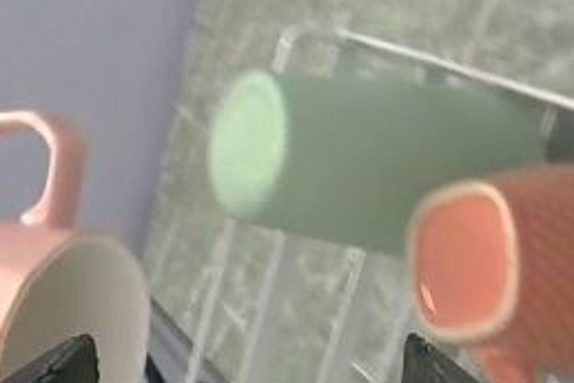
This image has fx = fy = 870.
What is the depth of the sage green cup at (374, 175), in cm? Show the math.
Actual size ≈ 7.1 cm
Edges: (370, 252), (380, 81)
Size in the image = √((380 − 370)² + (252 − 81)²) = 171 px
Depth = focal length × actual size / size in the image = 870 × 7.1 / 171 = 36.1 cm
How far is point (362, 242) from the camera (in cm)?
36.8
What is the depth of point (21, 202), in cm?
81.1
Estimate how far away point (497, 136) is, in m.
0.369
